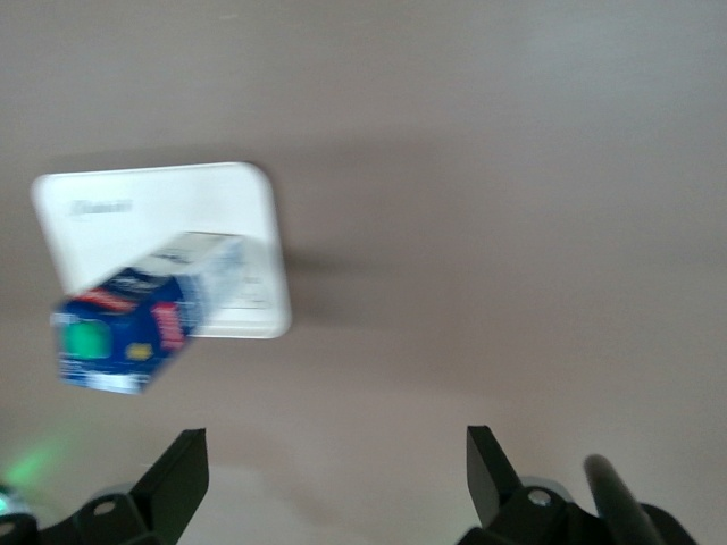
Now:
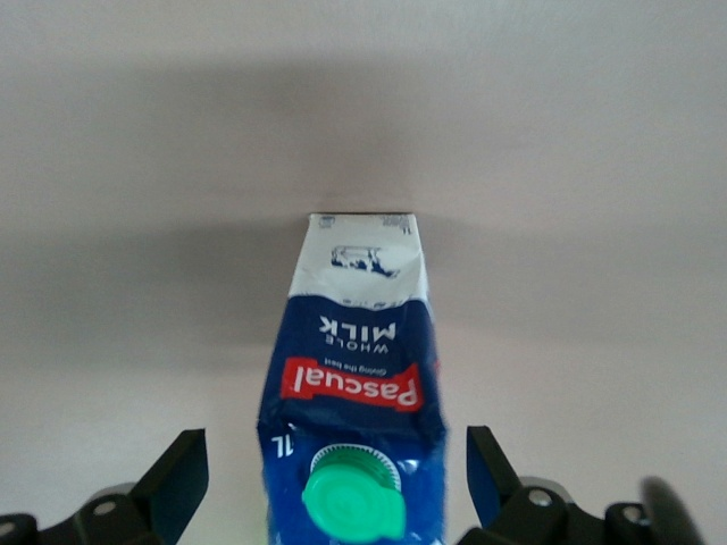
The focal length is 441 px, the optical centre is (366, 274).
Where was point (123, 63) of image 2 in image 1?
[518, 145]
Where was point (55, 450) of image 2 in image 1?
[367, 425]
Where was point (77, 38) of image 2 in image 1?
[493, 132]
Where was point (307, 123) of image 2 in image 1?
[637, 180]
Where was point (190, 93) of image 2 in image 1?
[558, 163]
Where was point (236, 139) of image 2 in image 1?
[583, 191]
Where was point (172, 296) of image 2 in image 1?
[502, 302]
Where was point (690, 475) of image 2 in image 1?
out of view
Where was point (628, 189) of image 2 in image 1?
out of view
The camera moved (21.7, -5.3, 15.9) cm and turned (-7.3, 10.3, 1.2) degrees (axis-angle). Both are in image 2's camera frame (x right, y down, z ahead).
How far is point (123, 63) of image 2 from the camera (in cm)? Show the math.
Same point in image 1: (518, 145)
Lens distortion: small
Corrected for the turn = (518, 145) rotated by (7.3, -10.3, -1.2) degrees = (435, 86)
Shift in x = 435 - 123 = 312 px
Pixels from centre = 435 - 366 = 69 px
Depth = (focal length · move right - pixels from centre · move ahead) / shift = (441 · 21.7 - 69 · 15.9) / 312 = (9569.7 - 1097.1) / 312 = 8472.6 / 312 = 27.2 cm
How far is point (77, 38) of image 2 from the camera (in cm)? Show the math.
Same point in image 1: (493, 132)
Lens distortion: small
Corrected for the turn = (493, 132) rotated by (7.3, -10.3, -1.2) degrees = (411, 71)
Shift in x = 411 - 77 = 334 px
Pixels from centre = 411 - 366 = 45 px
Depth = (focal length · move right - pixels from centre · move ahead) / shift = (441 · 21.7 - 45 · 15.9) / 334 = (9569.7 - 715.5) / 334 = 8854.2 / 334 = 26.5 cm
